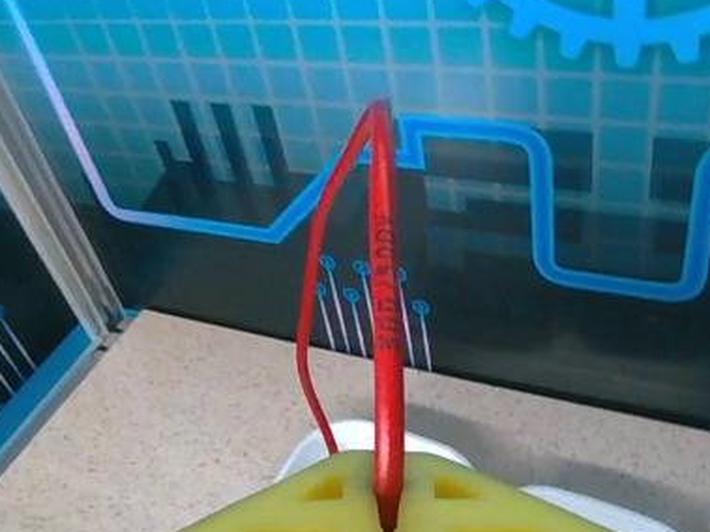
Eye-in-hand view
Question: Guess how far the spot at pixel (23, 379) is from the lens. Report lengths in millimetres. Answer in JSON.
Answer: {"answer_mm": 854}

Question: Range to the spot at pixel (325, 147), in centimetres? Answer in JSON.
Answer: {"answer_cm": 61.5}

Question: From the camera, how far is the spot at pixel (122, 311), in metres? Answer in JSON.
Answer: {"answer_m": 0.922}

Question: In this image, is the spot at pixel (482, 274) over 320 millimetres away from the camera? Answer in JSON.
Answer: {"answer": true}

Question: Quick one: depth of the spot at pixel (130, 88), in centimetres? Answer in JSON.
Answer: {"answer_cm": 66.6}

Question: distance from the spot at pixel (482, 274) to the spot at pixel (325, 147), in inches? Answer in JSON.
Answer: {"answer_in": 6.9}

